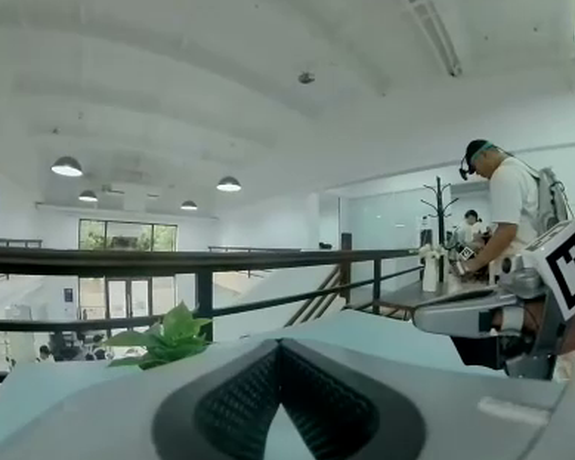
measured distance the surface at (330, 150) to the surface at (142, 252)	4.19 meters
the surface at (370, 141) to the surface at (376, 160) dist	0.38 meters
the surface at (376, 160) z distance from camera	3.59 meters
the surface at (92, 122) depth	3.43 meters
